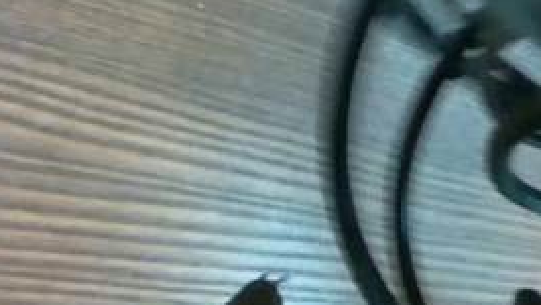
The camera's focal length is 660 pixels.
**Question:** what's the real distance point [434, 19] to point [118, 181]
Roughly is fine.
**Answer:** 128mm.

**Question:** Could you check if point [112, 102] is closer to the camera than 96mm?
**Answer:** Nope.

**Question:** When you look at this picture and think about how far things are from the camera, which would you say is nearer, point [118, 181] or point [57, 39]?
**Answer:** Point [57, 39].

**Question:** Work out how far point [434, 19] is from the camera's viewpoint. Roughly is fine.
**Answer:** 243mm.

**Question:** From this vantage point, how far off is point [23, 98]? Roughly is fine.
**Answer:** 216mm.

